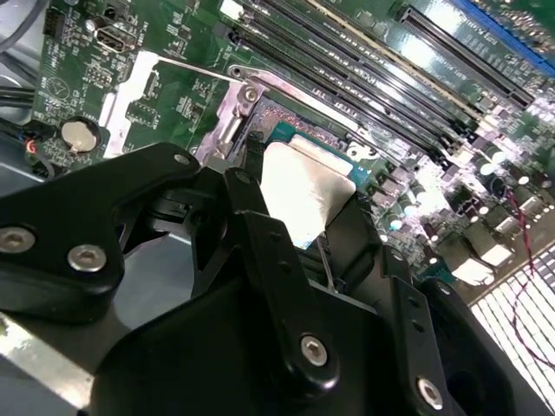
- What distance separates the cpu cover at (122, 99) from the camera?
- 0.149 m
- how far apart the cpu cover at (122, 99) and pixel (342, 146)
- 0.122 m
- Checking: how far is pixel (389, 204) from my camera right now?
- 0.234 m
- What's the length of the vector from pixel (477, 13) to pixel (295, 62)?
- 0.091 m
